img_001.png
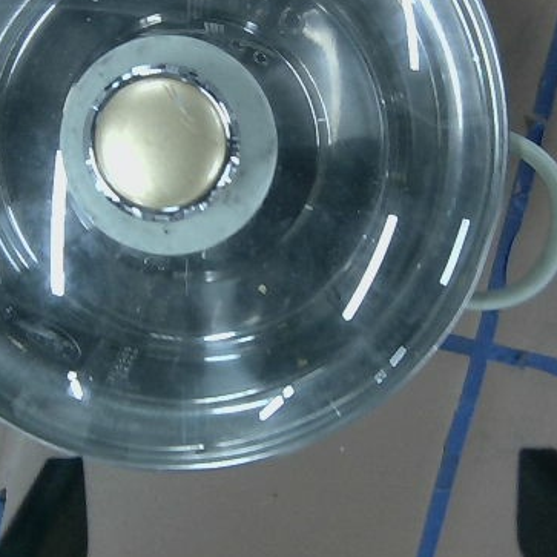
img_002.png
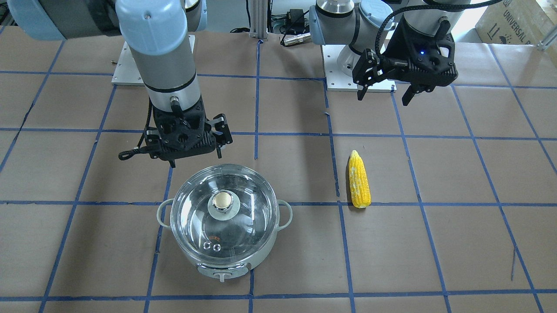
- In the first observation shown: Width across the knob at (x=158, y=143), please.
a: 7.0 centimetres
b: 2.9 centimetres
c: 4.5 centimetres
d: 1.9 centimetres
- a
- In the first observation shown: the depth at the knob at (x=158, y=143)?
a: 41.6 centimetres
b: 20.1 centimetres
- b
